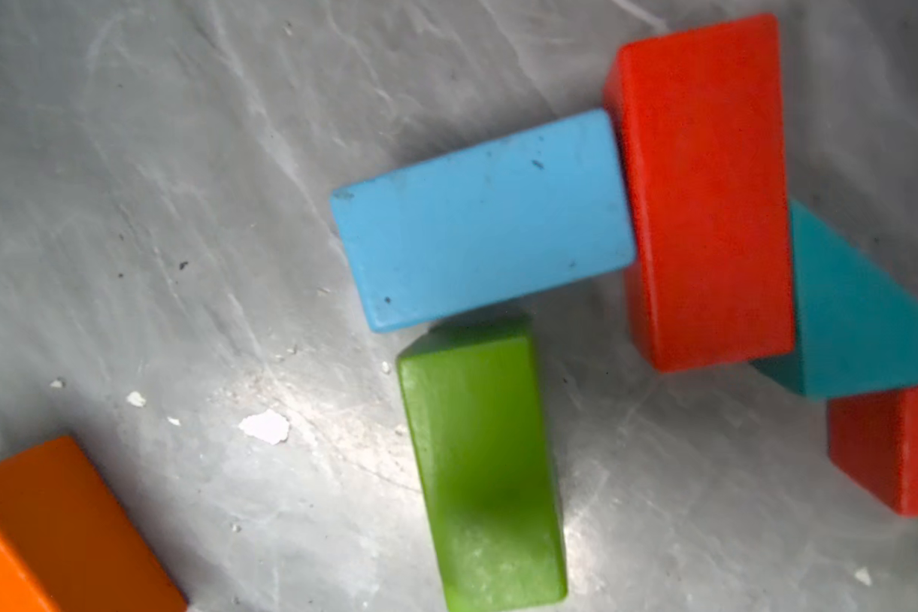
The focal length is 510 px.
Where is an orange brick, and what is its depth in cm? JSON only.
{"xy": [22, 557], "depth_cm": 12.2}
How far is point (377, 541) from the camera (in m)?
0.150
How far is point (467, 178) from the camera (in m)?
0.101
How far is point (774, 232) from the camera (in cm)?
10.1
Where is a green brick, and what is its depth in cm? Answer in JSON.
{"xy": [468, 369], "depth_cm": 10.9}
